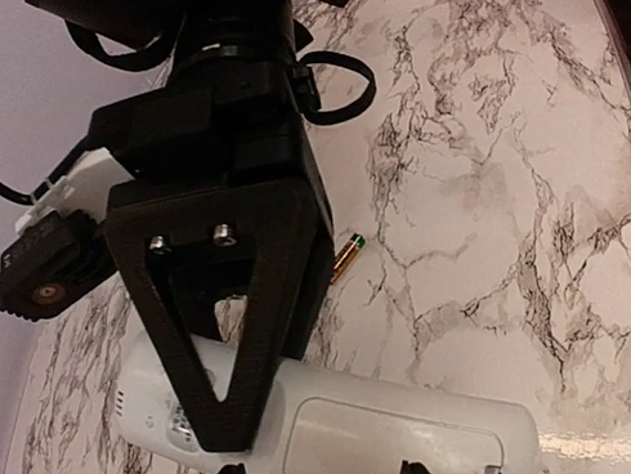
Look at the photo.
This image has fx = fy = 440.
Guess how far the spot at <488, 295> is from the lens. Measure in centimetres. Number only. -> 26.3
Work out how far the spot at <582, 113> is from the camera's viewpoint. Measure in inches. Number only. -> 11.2
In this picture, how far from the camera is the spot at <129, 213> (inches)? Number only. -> 5.0
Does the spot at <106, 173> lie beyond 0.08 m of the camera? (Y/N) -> Y
